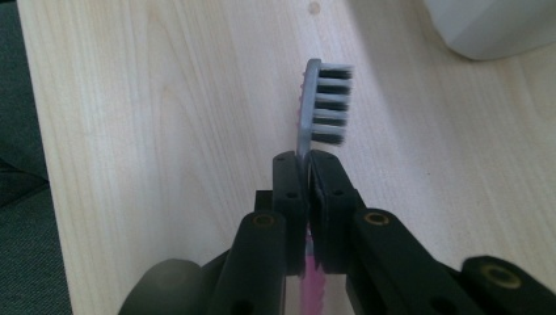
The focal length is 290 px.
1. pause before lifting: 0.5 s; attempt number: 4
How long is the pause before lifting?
The pause before lifting is 0.5 s.
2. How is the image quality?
Somewhat soft and grainy
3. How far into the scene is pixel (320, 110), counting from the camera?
Around 97mm
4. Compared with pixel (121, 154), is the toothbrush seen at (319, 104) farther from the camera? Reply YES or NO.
NO
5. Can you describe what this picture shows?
A black robotic gripper holds a toothbrush with a grey head and some pink on it above a pale wooden surface, with part of a white object in a corner.
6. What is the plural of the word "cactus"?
Cacti or cactuses
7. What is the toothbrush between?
The toothbrush is between the black jaws of the gripper.
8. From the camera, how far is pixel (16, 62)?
Around 229mm
